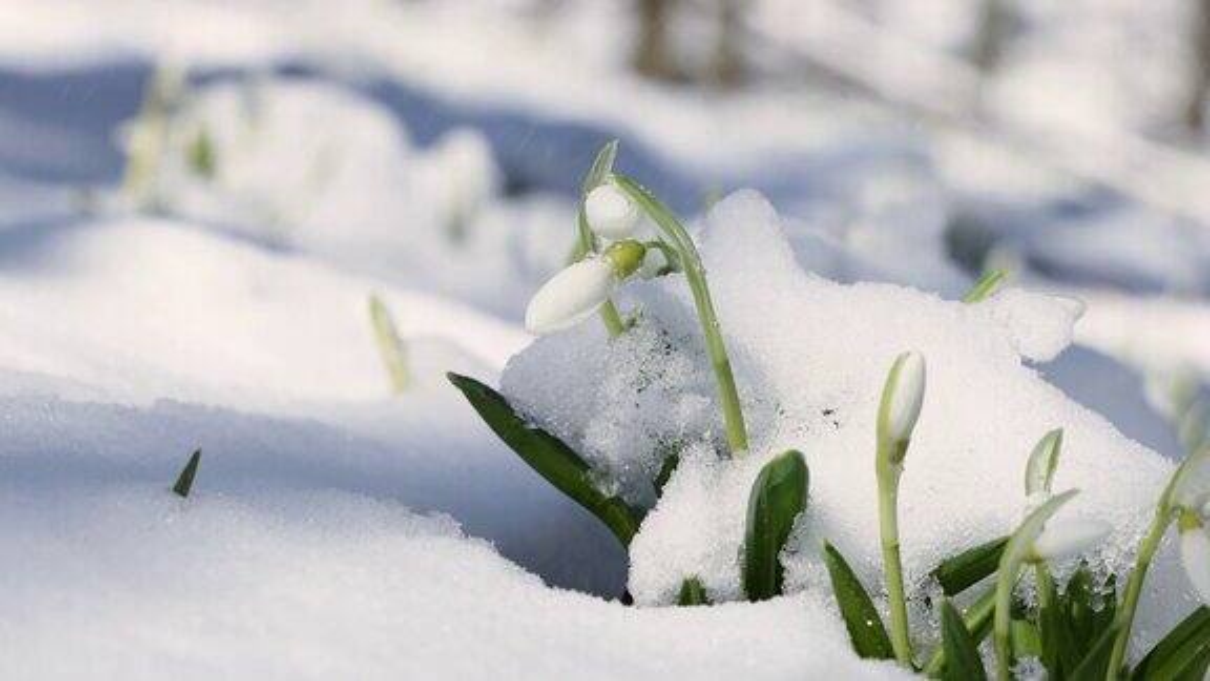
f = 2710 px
how far is it the small green sprout in snow at (x=889, y=473) to the snowdrop flower at (x=582, y=289)
Answer:
approx. 7.0 centimeters
how far is it the green pointed leaf at (x=549, y=459) to the green flower stem at (x=700, y=305)
Answer:
approx. 5.9 centimeters
Could you tell me the width of the snowdrop flower at (x=582, y=289)?
Answer:
approx. 1.0 centimeters
Looking at the picture, what's the actual width of the green flower stem at (x=700, y=305)?
Answer:
approx. 0.3 centimeters
width of the green pointed leaf at (x=549, y=459)?
Answer:
approx. 0.8 centimeters
